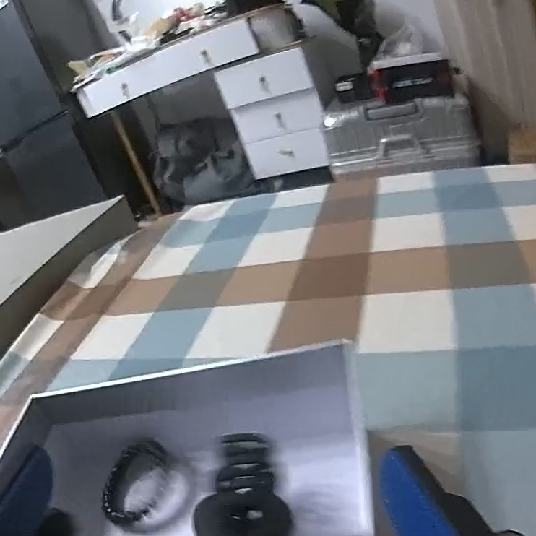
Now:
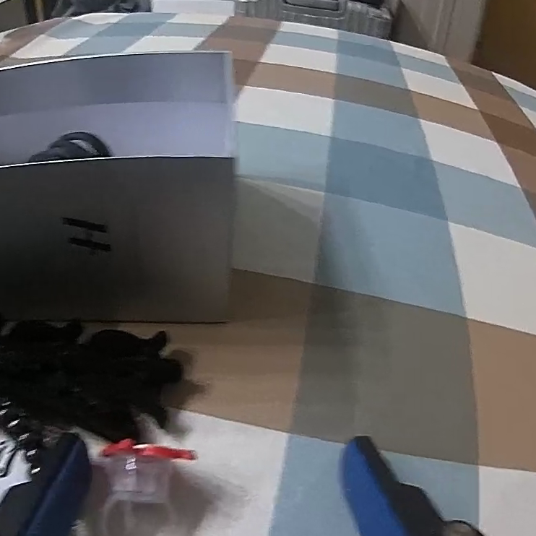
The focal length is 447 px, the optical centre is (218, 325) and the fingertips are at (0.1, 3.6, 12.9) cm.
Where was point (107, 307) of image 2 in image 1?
out of view
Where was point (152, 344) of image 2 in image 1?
out of view
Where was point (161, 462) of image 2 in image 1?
out of view
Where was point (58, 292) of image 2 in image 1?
out of view
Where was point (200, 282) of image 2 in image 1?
out of view
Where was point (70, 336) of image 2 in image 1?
out of view
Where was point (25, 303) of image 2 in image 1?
out of view
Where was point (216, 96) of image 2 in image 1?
[343, 395]
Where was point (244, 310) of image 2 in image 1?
out of view
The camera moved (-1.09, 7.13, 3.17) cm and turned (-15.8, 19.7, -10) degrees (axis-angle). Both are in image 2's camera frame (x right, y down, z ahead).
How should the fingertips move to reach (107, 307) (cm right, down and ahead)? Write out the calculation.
In image 1: out of view, so can't triangulate
Depth ≈ 14.4 cm
Right of the camera = (x − centre x) × depth / focal length = (107 − 218) × 14.4 / 447 = -3.6 cm
Down from the camera = (y − centre y) × depth / focal length = (307 − 325) × 14.4 / 447 = -0.6 cm
From the fingertips = (right, down, depth) − fingertips = (-3.6, -0.6, 14.4) − (0.1, 3.6, 12.9) = (-3.7, -4.2, 1.5) cm
Is that point where the fingertips would close? no
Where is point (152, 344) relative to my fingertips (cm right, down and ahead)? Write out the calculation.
In image 1: out of view, so can't triangulate
Depth ≈ 13.5 cm
Right of the camera = (x − centre x) × depth / focal length = (152 − 218) × 13.5 / 447 = -2.0 cm
Down from the camera = (y − centre y) × depth / focal length = (344 − 325) × 13.5 / 447 = 0.6 cm
From the fingertips = (right, down, depth) − fingertips = (-2.0, 0.6, 13.5) − (0.1, 3.6, 12.9) = (-2.1, -3.0, 0.6) cm
Is that point where the fingertips would close? no
